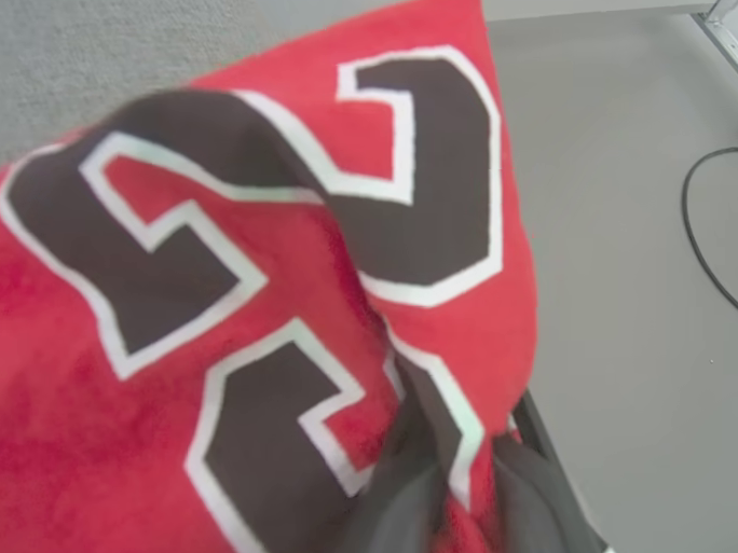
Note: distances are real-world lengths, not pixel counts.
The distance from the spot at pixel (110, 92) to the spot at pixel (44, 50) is 2.8 centimeters.
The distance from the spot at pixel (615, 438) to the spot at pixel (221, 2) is 43.3 centimeters.
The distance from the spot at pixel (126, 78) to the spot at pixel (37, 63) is 2.6 centimeters.
